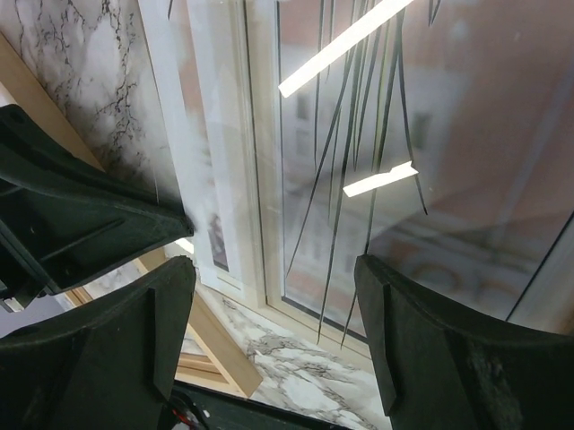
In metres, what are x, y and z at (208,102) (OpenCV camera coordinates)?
(-0.035, -0.050, 0.154)

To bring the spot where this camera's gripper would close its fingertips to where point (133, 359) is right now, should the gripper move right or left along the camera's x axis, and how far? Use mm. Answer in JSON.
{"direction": "left", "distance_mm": 35}

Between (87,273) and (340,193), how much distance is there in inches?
6.29

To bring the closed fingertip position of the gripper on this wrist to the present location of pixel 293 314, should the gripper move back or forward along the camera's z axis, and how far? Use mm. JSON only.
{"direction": "forward", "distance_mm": 58}

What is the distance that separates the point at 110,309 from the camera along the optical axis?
0.288ft

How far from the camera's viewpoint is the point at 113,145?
22.9 centimetres

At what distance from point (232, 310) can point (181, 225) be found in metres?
0.087

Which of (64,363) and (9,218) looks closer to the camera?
(64,363)

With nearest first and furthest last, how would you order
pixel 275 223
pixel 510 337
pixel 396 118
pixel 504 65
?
1. pixel 510 337
2. pixel 504 65
3. pixel 396 118
4. pixel 275 223

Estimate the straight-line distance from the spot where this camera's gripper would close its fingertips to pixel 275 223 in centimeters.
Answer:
2.8

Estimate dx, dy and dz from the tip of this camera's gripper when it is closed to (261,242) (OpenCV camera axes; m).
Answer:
(-0.009, -0.006, 0.037)

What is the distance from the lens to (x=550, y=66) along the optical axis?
0.084 m

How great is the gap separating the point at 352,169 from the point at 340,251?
0.138ft

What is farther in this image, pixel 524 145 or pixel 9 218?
pixel 9 218

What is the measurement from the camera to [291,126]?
135 millimetres

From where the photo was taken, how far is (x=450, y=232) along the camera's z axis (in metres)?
0.122

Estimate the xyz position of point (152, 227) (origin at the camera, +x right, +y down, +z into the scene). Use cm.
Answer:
(-8.0, 0.6, 20.5)

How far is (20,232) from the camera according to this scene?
183 mm

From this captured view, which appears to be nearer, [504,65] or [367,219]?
[504,65]

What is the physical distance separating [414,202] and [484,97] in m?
0.041

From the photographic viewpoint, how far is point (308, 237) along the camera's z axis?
164mm

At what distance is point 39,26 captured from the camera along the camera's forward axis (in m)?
0.204

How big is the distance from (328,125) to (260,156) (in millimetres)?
39

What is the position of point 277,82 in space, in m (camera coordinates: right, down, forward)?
(-0.004, -0.049, 0.129)

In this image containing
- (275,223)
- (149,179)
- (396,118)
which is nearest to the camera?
(396,118)

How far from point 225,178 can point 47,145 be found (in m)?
0.114

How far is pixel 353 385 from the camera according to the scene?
0.223m
